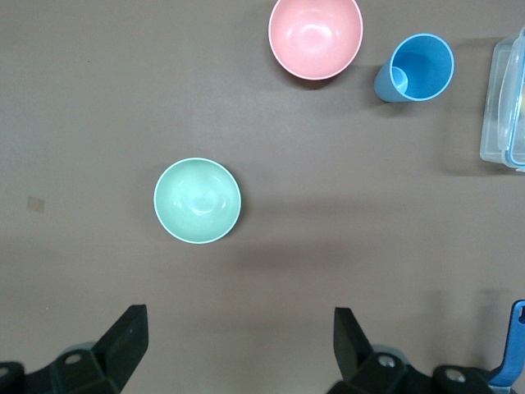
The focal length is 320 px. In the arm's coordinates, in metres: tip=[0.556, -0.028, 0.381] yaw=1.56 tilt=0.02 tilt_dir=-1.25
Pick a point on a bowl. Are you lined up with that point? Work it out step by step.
Bowl: pixel (198, 193)
Going straight down, the gripper lands at: (260, 205)
Offset right in the picture ≈ -0.104 m
Offset up in the picture ≈ 0.023 m
Picture right, in the arm's axes = (cos(yaw), sin(yaw)) = (cos(1.56), sin(1.56)) = (0.011, 1.000)
Picture up, in the arm's axes = (-sin(yaw), cos(yaw)) = (-1.000, 0.011)
Move = offset right · picture right + offset up · picture up = -0.104 · (0.011, 1.000) + 0.023 · (-1.000, 0.011) = (-0.024, -0.104) m
Goal = tip + move = (0.556, -0.028) + (-0.024, -0.104) = (0.532, -0.132) m
Length of the move = √((-0.024)² + (-0.104)²) = 0.107 m
Lined up (within 0.02 m)? 0.107 ≥ 0.02, so no
